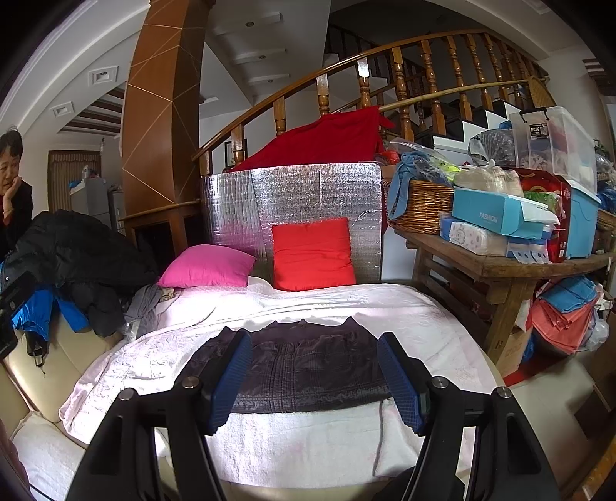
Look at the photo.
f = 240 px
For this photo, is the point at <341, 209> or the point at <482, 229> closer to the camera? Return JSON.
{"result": "point at <482, 229>"}
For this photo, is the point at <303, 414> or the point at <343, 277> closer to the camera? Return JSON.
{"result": "point at <303, 414>"}
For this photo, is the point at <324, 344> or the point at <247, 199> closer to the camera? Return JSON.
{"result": "point at <324, 344>"}
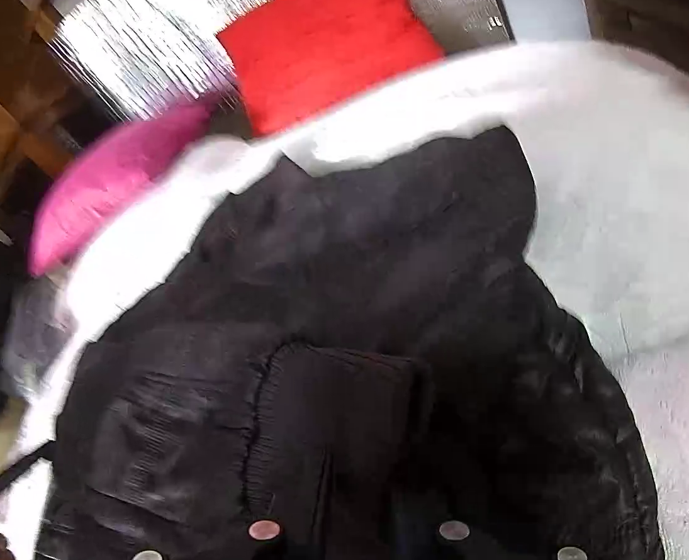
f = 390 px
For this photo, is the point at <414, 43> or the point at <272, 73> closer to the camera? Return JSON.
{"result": "point at <414, 43>"}
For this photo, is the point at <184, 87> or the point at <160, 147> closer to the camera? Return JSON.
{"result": "point at <160, 147>"}
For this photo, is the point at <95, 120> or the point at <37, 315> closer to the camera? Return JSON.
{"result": "point at <37, 315>"}
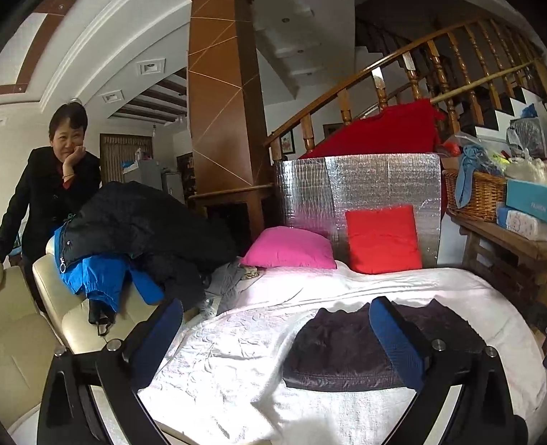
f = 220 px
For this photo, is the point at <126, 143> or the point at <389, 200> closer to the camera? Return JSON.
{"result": "point at <389, 200>"}
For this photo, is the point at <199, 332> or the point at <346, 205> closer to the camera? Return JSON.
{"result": "point at <199, 332>"}
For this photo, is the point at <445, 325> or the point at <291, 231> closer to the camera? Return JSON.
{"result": "point at <445, 325>"}
